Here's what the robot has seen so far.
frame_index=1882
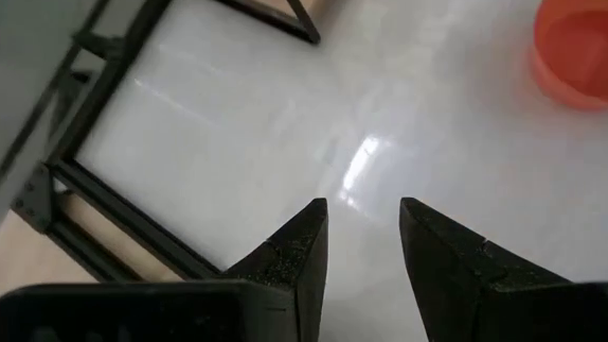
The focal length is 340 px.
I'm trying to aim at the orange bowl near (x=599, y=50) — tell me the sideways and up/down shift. Right: 222 millimetres / up: 39 millimetres.
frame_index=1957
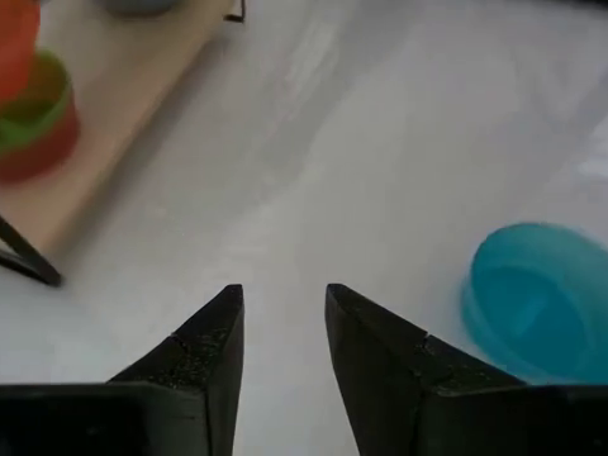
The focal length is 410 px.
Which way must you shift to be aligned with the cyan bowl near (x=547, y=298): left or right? Right.
